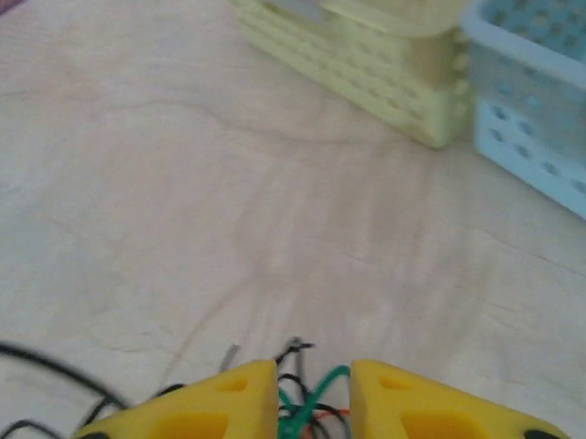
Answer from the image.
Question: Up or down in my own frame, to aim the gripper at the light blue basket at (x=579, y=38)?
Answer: up

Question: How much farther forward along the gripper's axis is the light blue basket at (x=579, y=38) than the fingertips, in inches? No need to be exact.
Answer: 8 in

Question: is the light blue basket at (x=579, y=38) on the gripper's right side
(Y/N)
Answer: Y

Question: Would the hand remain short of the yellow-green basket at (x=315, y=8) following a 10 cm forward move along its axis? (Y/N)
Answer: Y

